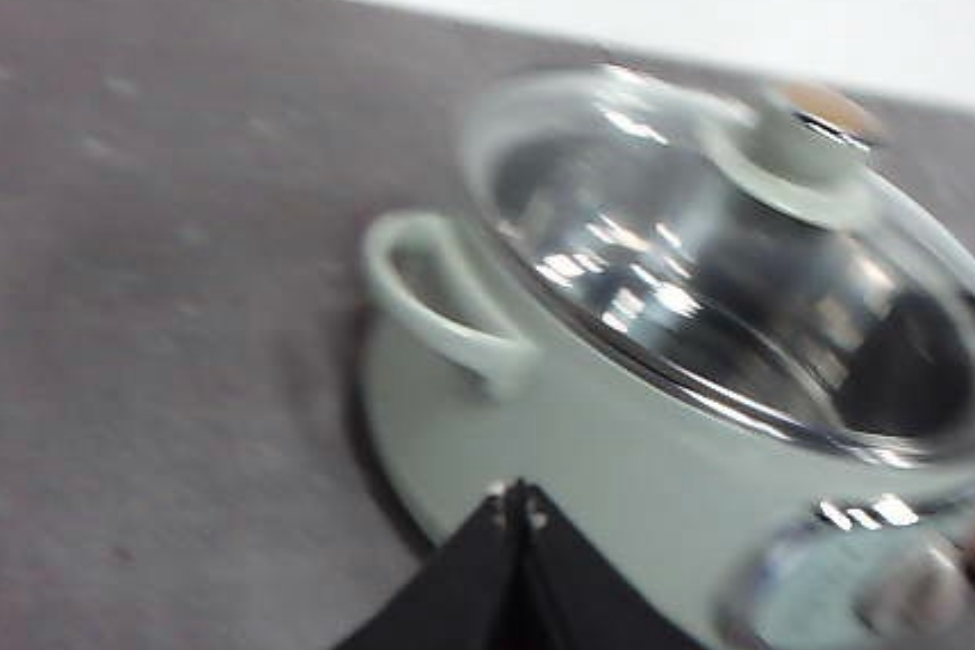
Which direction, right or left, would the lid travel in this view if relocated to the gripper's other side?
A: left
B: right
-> A
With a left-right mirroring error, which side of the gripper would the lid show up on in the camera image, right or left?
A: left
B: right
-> A
